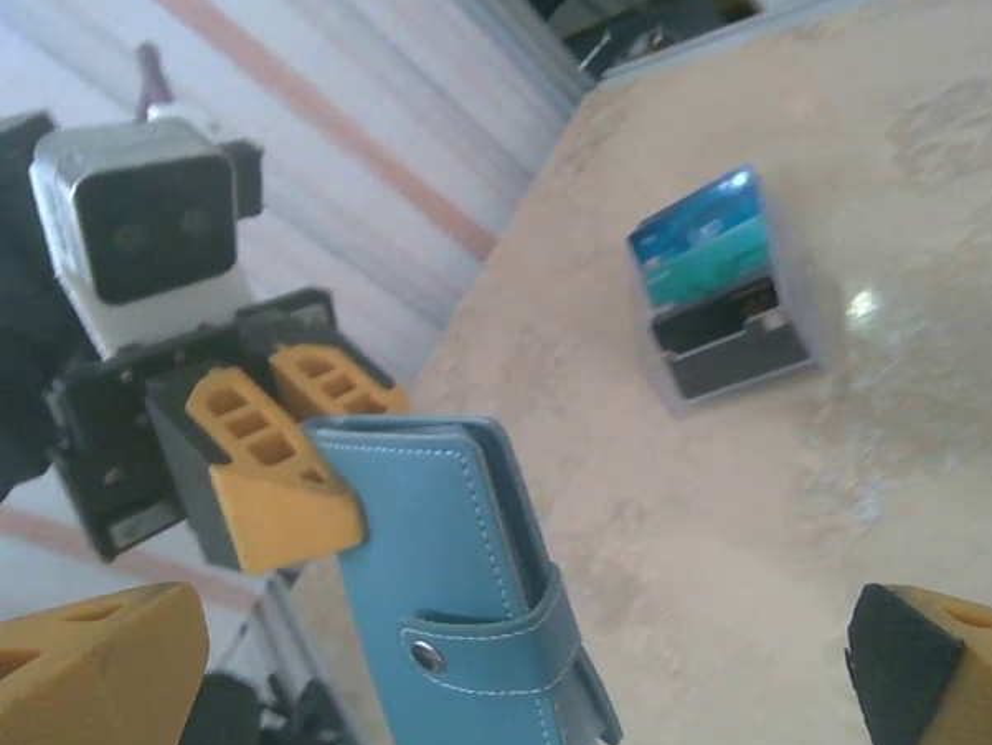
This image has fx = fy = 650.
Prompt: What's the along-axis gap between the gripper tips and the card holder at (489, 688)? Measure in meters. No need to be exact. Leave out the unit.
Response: 0.04

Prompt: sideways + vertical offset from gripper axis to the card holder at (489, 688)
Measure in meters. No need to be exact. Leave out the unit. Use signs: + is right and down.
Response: -0.01, 0.06

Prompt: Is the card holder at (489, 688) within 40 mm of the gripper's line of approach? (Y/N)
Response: N

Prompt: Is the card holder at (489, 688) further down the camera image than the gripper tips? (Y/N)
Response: Y

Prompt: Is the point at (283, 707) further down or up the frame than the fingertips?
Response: down

